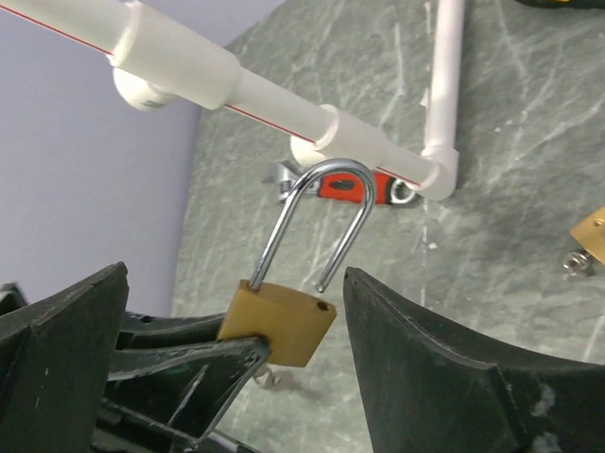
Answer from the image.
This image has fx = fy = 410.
the brass padlock seen at (276,313) forward distance from tips along the gripper's pointing direction: 1.0 in
the brass padlock seen at (276,313) offset from gripper (L/R): 0.8 in to the right
